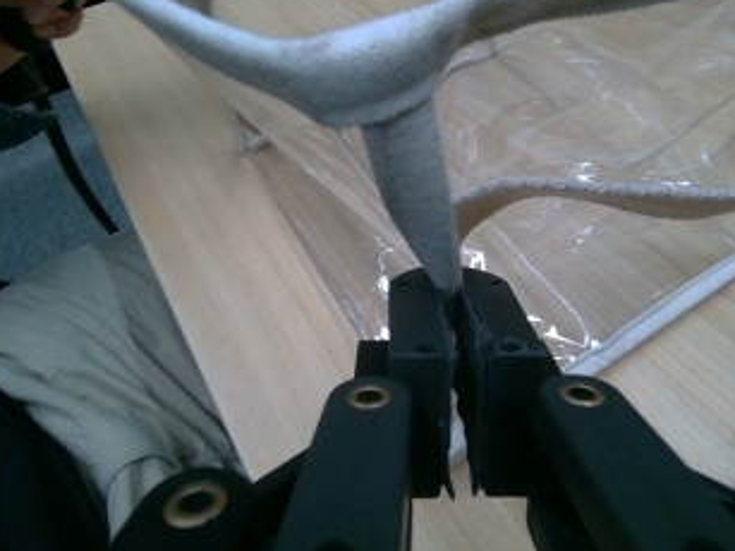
- What is the true 3D distance from pixel (489, 267) to pixel (123, 53)? I need it in metres. No need to be exact. Format: JSON
- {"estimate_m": 0.37}
- What is the true 3D distance from pixel (568, 228) to pixel (278, 195)? I need it in metres. No need to be exact. Format: JSON
- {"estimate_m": 0.17}
- What is the true 3D distance from pixel (628, 68) to pixel (702, 123)? I need it in metres. No need to be exact. Format: JSON
- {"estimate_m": 0.07}
- Tell me how far into the scene pixel (568, 228) sits, measured from the camera. I need it in metres. No need to be exact. Format: JSON
- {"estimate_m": 0.28}
- How far back from the lens is pixel (489, 267)? I need it in metres. No need to be exact. Format: JSON
- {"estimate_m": 0.28}
- In this photo, does pixel (278, 195) lie less than 0.2 metres from the point the shot was taken from? Format: JSON
- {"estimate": false}
